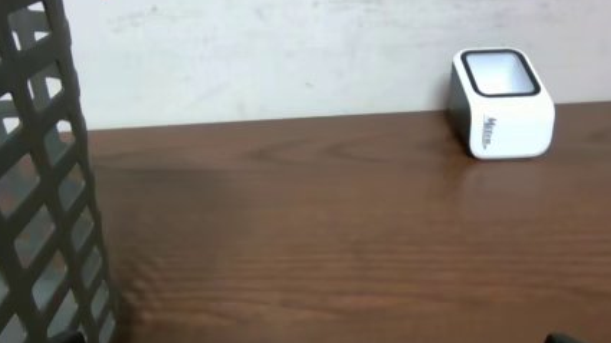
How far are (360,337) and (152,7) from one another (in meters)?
0.43

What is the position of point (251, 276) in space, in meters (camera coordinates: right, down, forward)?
(-0.041, 0.081, 0.356)

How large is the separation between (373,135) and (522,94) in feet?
0.55

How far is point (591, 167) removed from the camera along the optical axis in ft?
1.57

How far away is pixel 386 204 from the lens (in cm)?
43.5

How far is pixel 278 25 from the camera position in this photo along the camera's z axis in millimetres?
555

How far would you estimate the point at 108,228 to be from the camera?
1.358ft

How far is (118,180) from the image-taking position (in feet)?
1.59

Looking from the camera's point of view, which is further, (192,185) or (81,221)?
(192,185)

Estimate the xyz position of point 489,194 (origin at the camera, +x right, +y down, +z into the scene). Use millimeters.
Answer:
(177, 22, 444)

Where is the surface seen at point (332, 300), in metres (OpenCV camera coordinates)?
(0.019, 0.093, 0.331)

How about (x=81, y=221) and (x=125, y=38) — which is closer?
(x=81, y=221)

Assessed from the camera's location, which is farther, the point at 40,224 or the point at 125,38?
the point at 125,38

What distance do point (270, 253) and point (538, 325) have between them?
20.2 cm

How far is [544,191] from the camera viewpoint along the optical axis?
0.44m

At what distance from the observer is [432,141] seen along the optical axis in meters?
0.54

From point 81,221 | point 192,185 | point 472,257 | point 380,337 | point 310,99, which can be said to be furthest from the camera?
point 310,99

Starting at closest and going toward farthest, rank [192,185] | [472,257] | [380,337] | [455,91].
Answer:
[380,337] → [472,257] → [192,185] → [455,91]

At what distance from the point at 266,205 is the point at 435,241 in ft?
0.51

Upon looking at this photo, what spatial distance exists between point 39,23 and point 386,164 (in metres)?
0.37

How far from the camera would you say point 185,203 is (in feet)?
1.47

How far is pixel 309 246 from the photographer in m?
0.39

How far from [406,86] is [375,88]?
41 millimetres
